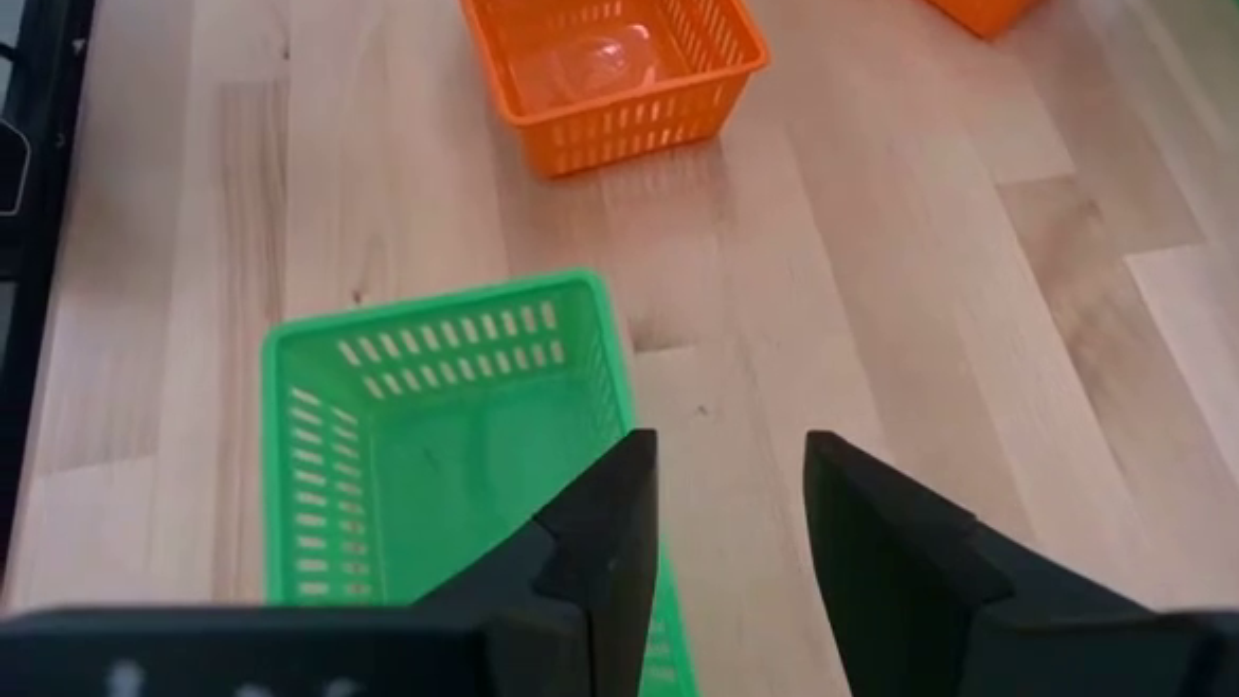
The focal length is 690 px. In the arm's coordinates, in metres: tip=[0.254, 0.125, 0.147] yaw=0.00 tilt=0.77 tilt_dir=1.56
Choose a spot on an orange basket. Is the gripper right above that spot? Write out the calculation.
Orange basket: pixel (623, 49)
Going straight down, the gripper lands at: (703, 564)
Error right in the image ≈ -0.038 m
Error up in the image ≈ 0.254 m
Image right, in the arm's axes = (cos(yaw), sin(yaw)) = (cos(0.00), sin(0.00)) = (1.000, 0.000)
Image up, in the arm's axes = (-sin(yaw), cos(yaw)) = (0.000, 1.000)
Move = error right × image right + error up × image up = -0.038 × (1.000, 0.000) + 0.254 × (0.000, 1.000) = (-0.038, 0.254) m
New position = tip + move = (0.254, 0.125) + (-0.038, 0.254) = (0.216, 0.379) m
Distance to move = √((-0.038)² + 0.254²) = 0.257 m
Lined up (within 0.02 m)? 0.257 ≥ 0.02, so no
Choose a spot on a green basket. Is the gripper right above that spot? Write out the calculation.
Green basket: pixel (450, 399)
Going straight down, the gripper lands at: (703, 564)
Error right in the image ≈ -0.102 m
Error up in the image ≈ 0.063 m
Image right, in the arm's axes = (cos(yaw), sin(yaw)) = (cos(0.00), sin(0.00)) = (1.000, 0.000)
Image up, in the arm's axes = (-sin(yaw), cos(yaw)) = (0.000, 1.000)
Move = error right × image right + error up × image up = -0.102 × (1.000, 0.000) + 0.063 × (0.000, 1.000) = (-0.102, 0.063) m
New position = tip + move = (0.254, 0.125) + (-0.102, 0.063) = (0.152, 0.188) m
Distance to move = √((-0.102)² + 0.063²) = 0.120 m
Lined up (within 0.02 m)? 0.120 ≥ 0.02, so no
